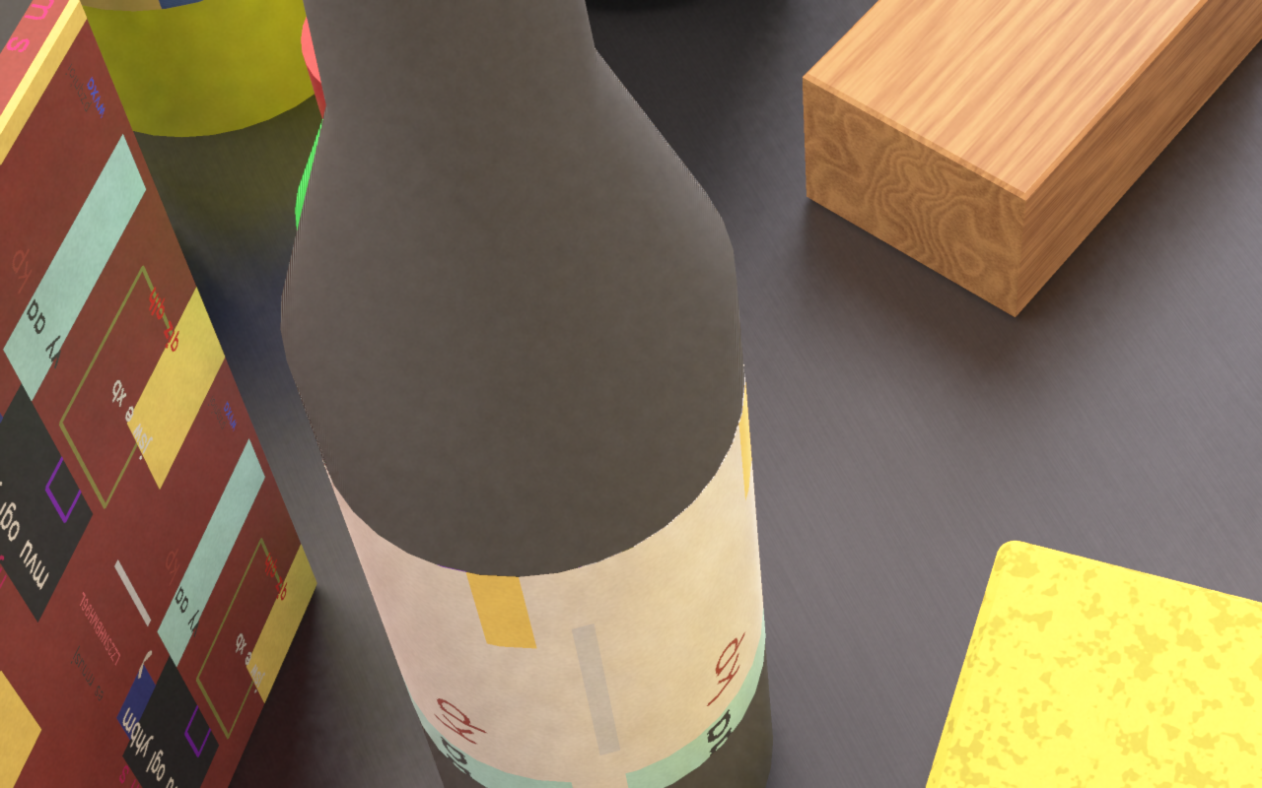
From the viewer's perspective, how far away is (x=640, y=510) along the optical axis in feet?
0.97

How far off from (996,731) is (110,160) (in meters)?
0.16

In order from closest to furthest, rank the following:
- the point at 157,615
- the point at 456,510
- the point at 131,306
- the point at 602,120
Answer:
1. the point at 602,120
2. the point at 456,510
3. the point at 131,306
4. the point at 157,615

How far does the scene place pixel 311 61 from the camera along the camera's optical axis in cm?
33.7

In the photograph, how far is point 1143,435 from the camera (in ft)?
1.44

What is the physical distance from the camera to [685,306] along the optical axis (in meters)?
0.28

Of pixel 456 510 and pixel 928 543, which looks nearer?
pixel 456 510

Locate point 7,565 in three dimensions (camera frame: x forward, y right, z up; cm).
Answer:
(31.8, -8.7, -2.4)

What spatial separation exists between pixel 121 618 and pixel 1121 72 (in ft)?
0.71

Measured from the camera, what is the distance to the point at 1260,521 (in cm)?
42.7

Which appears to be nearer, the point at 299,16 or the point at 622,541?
the point at 622,541

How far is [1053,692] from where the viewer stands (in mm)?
368

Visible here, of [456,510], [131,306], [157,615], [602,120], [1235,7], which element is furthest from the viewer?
[1235,7]

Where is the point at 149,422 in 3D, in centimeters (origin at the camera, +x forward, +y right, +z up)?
(35.1, -7.4, -0.4)

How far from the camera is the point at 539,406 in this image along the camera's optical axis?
0.28 metres

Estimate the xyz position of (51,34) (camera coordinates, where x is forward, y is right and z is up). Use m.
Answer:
(0.300, -0.076, 0.047)

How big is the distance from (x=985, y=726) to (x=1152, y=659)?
0.03 m

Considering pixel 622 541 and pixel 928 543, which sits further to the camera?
pixel 928 543

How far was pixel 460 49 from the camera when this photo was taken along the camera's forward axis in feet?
0.79

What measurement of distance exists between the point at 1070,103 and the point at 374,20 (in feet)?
0.75

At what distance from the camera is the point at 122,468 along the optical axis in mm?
346

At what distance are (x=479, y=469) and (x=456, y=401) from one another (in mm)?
10

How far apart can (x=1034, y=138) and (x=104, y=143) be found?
18.9 centimetres
